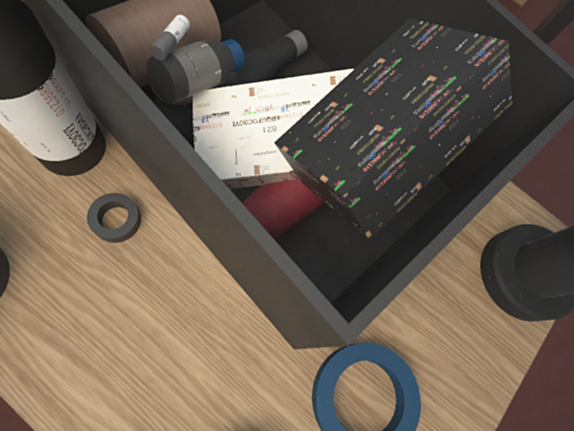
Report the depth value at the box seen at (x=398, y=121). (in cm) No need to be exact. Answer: 30 centimetres.
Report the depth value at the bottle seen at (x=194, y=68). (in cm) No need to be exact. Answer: 37 centimetres.
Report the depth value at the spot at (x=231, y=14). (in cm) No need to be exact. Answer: 57 centimetres.
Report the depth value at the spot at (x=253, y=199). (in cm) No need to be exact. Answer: 41 centimetres.
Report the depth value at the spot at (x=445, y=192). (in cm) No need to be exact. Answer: 53 centimetres.
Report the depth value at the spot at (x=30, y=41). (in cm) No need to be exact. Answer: 31 centimetres.
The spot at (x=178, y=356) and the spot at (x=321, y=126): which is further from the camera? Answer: The spot at (x=178, y=356).
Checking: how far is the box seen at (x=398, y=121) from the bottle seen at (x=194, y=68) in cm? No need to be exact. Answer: 19 centimetres.
